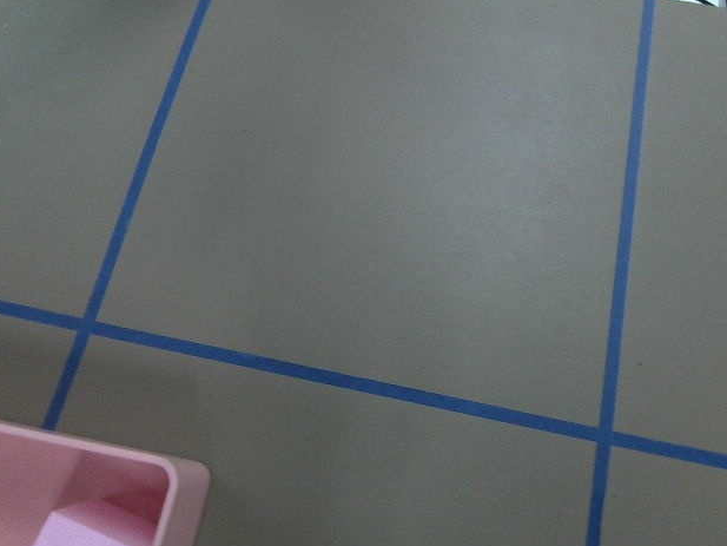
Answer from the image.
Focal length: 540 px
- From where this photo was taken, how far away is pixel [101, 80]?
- Looking through the camera, pixel [101, 80] is about 48.0 centimeters away.
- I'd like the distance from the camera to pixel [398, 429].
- The distance between the lens and pixel [398, 429] is 39.6 centimeters.
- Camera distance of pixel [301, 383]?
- In camera coordinates, pixel [301, 383] has a depth of 40.6 centimeters.
